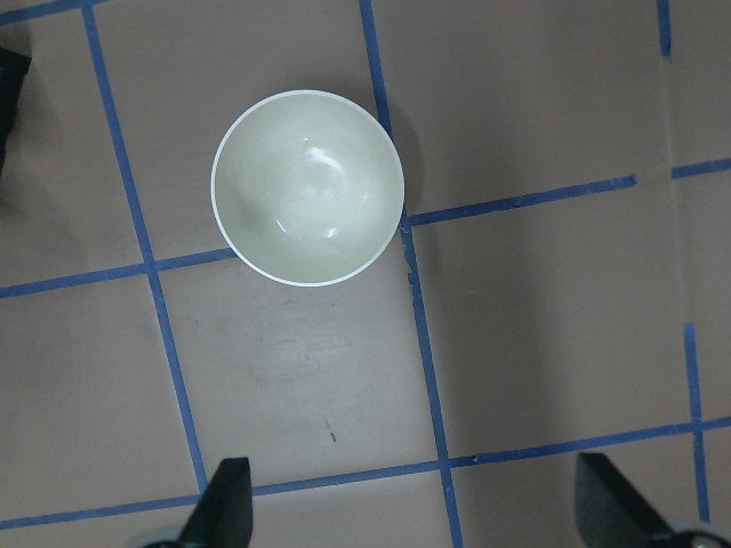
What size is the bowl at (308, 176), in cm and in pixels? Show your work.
Actual size ~ 15.5 cm
Edges: (307, 90), (307, 285)
Size in the image = 285 - 90 = 195 px
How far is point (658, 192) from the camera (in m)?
0.464
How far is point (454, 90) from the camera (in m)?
0.458
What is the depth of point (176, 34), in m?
0.459
